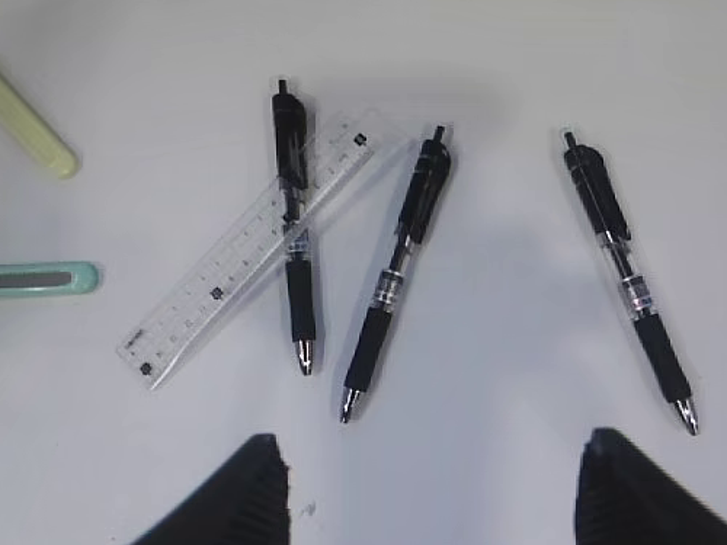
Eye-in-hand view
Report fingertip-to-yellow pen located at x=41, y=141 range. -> 330 millimetres
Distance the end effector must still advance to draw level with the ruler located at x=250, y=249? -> 224 millimetres
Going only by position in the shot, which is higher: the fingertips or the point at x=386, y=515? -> The fingertips
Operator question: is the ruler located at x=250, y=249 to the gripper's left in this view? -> Yep
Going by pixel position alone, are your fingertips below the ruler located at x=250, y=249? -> Yep
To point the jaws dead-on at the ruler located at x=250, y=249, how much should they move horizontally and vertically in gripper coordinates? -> 80 millimetres left, then 45 millimetres down
